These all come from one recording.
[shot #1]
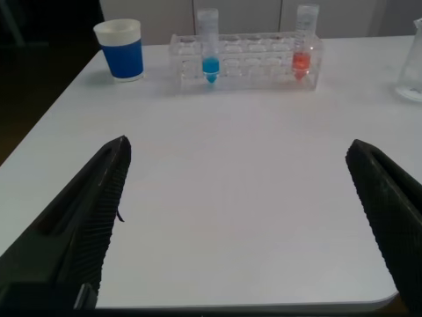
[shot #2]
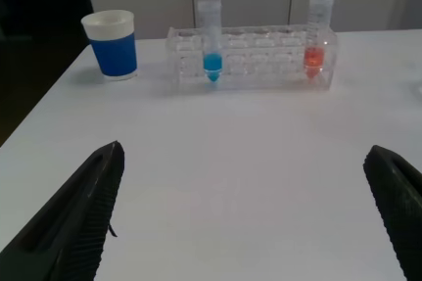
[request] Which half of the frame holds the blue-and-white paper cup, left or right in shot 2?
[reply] left
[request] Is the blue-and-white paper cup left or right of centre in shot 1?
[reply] left
